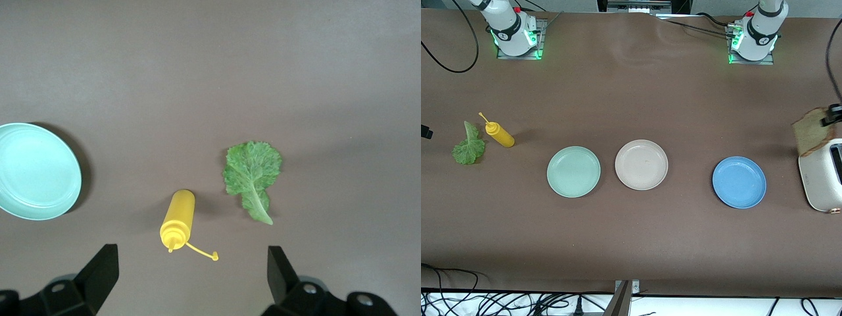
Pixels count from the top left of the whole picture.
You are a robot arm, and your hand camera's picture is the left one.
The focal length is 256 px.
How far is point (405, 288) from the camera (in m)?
0.595
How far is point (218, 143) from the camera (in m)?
0.500
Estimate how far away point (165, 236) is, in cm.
38.6
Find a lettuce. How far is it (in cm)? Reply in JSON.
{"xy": [253, 174], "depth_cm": 49.5}
